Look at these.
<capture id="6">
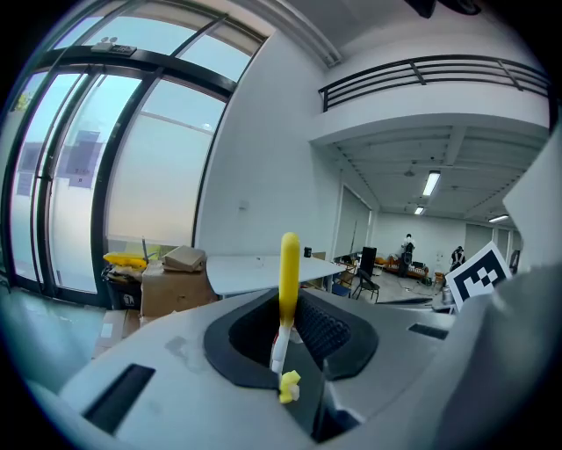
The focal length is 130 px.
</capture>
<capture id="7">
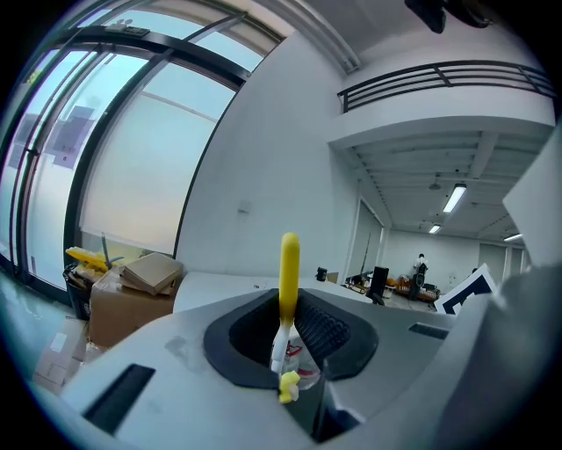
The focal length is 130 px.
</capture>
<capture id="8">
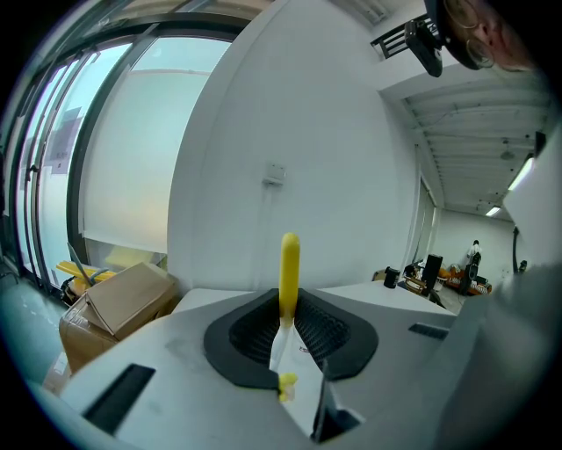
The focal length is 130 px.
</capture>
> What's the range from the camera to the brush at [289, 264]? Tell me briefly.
Maybe 0.3 ft.
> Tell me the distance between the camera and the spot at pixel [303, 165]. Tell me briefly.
The depth is 1.8 ft.
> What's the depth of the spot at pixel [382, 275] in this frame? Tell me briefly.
Somewhere near 3.3 ft.
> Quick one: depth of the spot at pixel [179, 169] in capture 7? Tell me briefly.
Roughly 2.7 ft.
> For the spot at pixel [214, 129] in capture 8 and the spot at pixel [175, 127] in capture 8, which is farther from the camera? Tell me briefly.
The spot at pixel [175, 127] in capture 8, I'd say.
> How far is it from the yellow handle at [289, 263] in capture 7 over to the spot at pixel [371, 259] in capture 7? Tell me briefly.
The distance is about 15.2 ft.
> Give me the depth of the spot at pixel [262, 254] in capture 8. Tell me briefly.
Looks like 1.8 ft.
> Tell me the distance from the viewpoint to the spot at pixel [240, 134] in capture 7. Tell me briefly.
I'd estimate 2.6 ft.
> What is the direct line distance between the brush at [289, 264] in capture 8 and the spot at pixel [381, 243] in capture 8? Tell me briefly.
I'd say 3.9 ft.
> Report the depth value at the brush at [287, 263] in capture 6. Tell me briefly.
Roughly 0.3 ft from the viewpoint.
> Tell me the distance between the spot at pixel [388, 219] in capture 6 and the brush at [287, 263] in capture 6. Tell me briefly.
Best guess: 19.8 ft.
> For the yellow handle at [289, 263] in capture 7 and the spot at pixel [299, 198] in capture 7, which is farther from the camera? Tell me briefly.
The spot at pixel [299, 198] in capture 7 is further.
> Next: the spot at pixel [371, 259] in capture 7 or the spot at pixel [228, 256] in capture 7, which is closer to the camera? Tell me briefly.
Looks like the spot at pixel [228, 256] in capture 7.
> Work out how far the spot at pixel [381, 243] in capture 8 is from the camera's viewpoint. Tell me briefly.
I'd estimate 3.1 ft.
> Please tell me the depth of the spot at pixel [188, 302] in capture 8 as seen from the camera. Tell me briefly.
Somewhere near 1.2 ft.
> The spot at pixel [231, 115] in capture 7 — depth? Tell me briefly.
Looks like 2.4 ft.
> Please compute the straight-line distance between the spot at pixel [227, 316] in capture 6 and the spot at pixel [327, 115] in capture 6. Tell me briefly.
My estimate is 7.0 ft.
